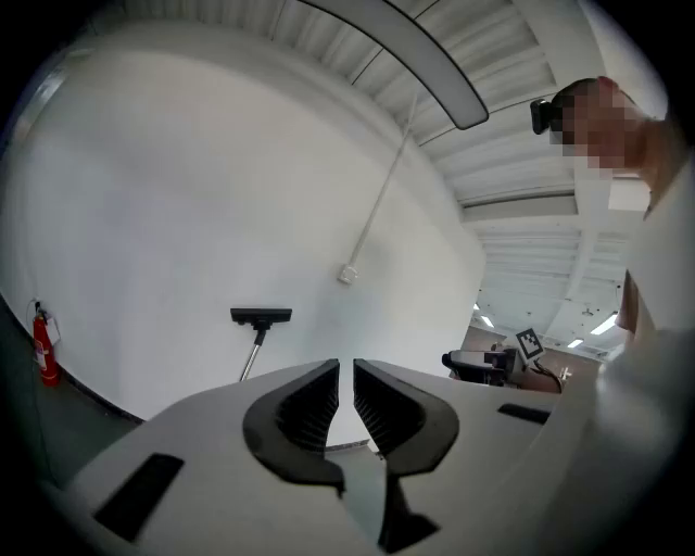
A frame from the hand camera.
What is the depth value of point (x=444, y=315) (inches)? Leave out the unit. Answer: 58.1
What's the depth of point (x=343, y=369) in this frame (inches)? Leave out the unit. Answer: 37.3
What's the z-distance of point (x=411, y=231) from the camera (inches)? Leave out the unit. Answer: 44.4
